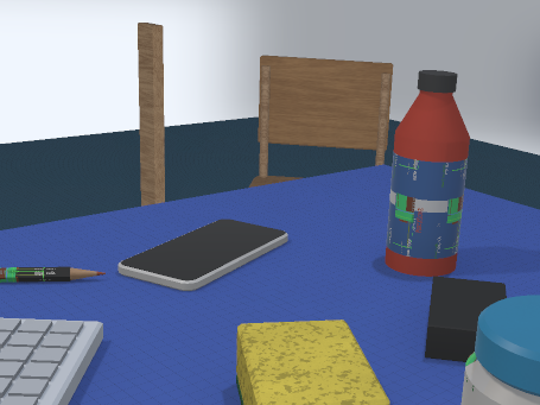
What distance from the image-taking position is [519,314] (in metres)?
0.294

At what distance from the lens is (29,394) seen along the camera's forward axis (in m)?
0.454

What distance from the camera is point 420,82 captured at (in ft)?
2.173

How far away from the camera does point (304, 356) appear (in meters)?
0.454

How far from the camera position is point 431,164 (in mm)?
656

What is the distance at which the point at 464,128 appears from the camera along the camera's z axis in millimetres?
666

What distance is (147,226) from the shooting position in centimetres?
78.4

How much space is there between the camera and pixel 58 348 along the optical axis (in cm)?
50.5

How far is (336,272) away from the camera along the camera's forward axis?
2.245 feet
